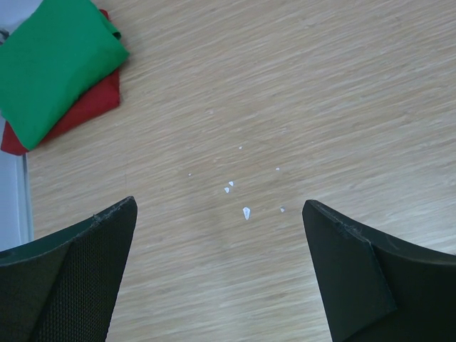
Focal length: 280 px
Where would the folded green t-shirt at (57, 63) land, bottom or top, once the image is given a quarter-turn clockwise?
Top
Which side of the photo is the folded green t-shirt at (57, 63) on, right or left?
Left
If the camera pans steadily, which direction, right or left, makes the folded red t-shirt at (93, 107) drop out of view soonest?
Right
